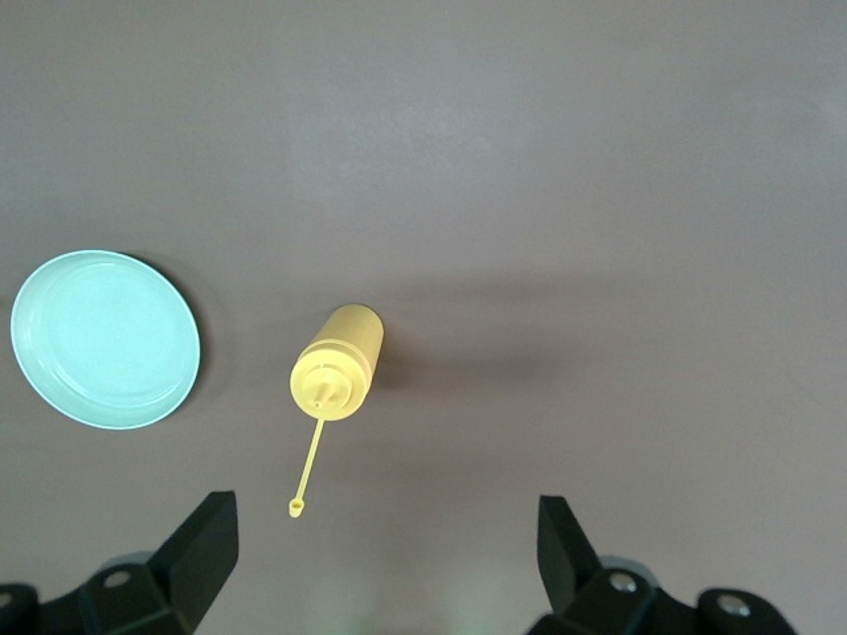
If the yellow squeeze bottle at (334, 371) had to go to where the mint green plate at (103, 331) is, what would the move be in the camera's left/right, up/down and forward/back directions? Measure in mm. 282 left, 27 up, 160 forward
Is the width of the mint green plate at (103, 331) larger than 120 millimeters? (Y/N) Y
